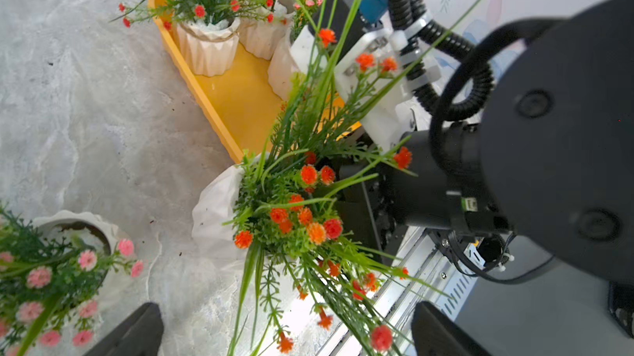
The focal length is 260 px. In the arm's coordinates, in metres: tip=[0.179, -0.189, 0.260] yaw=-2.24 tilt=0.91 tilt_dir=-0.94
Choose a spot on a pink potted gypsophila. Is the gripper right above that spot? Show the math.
Pink potted gypsophila: at (24, 273)
Where the gripper would land: (218, 291)
Gap right in the picture ≈ -0.128 m
Gap up in the picture ≈ 0.014 m
Picture right, in the arm's axes = (cos(yaw), sin(yaw)) = (cos(-2.24), sin(-2.24)) = (-0.620, -0.784)
Picture up, in the arm's axes = (-sin(yaw), cos(yaw)) = (0.784, -0.620)
Move = gap right · picture right + gap up · picture up = -0.128 · (-0.620, -0.784) + 0.014 · (0.784, -0.620) = (0.090, 0.092) m
Target = tip + move = (0.179, -0.189) + (0.090, 0.092) = (0.269, -0.097) m
Distance to move = √(0.090² + 0.092²) = 0.129 m
Lined up (within 0.02 m)? 0.129 ≥ 0.02, so no
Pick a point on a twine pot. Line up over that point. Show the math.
Twine pot: at (209, 48)
Where the gripper would land: (218, 291)
Gap right in the picture ≈ -0.047 m
Gap up in the picture ≈ 0.278 m
Picture right, in the arm's axes = (cos(yaw), sin(yaw)) = (cos(-2.24), sin(-2.24)) = (-0.620, -0.784)
Picture up, in the arm's axes = (-sin(yaw), cos(yaw)) = (0.784, -0.620)
Move = gap right · picture right + gap up · picture up = -0.047 · (-0.620, -0.784) + 0.278 · (0.784, -0.620) = (0.247, -0.136) m
Target = tip + move = (0.179, -0.189) + (0.247, -0.136) = (0.426, -0.325) m
Distance to move = √(0.247² + (-0.136)²) = 0.282 m
Lined up before the move (within 0.02 m)? 0.282 ≥ 0.02, so no
